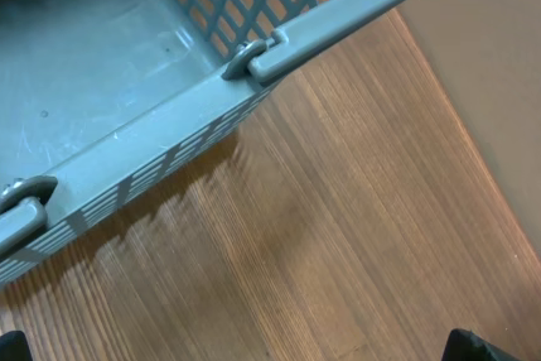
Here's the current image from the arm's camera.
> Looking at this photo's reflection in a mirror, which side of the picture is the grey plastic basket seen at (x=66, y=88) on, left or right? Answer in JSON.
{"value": "right"}
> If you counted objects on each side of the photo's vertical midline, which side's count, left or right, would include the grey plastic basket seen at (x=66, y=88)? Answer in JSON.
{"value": "left"}
